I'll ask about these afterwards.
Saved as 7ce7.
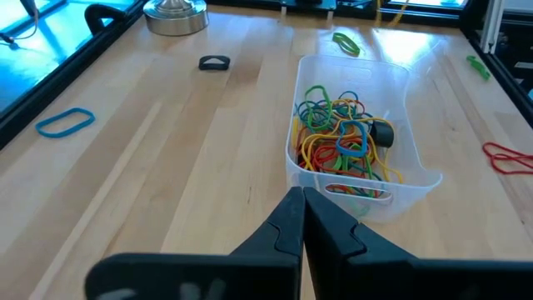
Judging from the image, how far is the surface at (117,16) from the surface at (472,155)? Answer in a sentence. I'd say 0.665 meters.
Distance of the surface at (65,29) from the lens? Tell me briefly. Roughly 2.636 meters from the viewpoint.
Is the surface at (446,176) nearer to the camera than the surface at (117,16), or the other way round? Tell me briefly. The surface at (446,176), it seems.
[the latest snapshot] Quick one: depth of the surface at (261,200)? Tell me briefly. Looks like 0.298 meters.
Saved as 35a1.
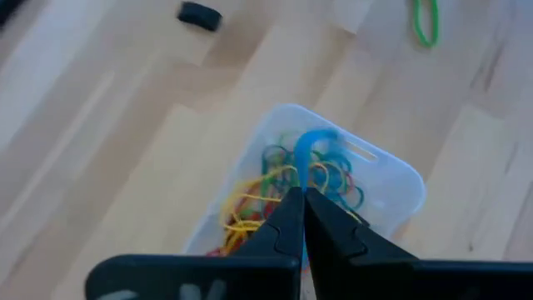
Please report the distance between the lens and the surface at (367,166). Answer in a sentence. The depth is 0.282 meters.
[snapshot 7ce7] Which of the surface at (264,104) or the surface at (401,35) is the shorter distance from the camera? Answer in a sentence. The closer one is the surface at (264,104).
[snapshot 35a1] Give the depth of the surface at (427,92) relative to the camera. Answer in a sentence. It's about 0.296 meters away.
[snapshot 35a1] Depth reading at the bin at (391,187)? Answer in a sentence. That's 0.278 meters.
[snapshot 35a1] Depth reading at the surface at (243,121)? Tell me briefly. Looks like 0.296 meters.
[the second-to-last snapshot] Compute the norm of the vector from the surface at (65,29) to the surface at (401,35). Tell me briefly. Around 3.231 meters, point to point.
